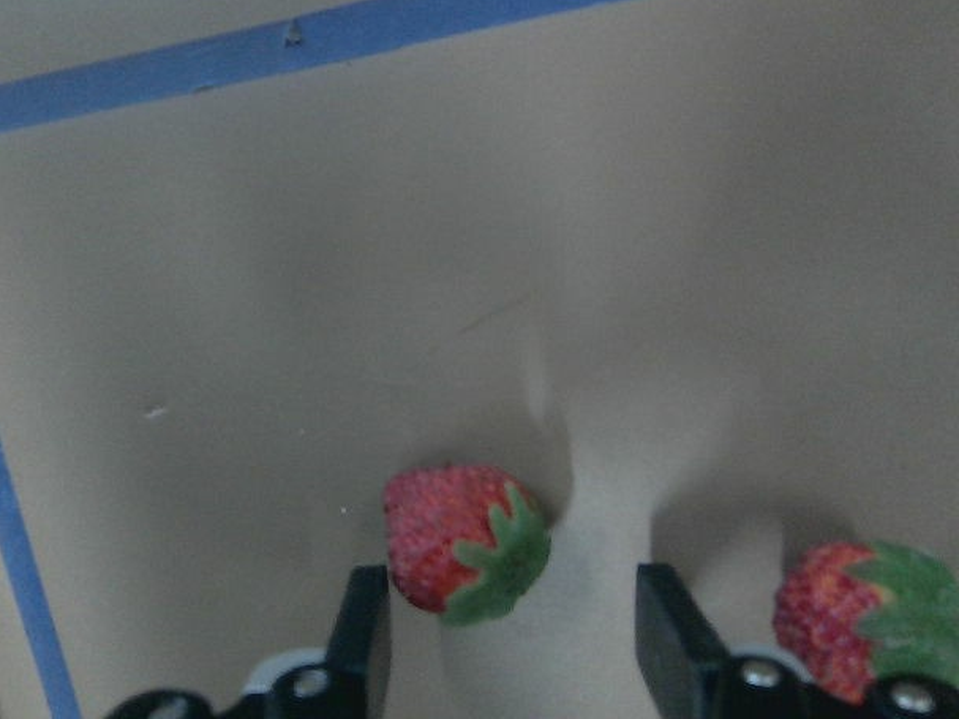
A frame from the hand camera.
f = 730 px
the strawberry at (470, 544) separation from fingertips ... 0.033 meters.
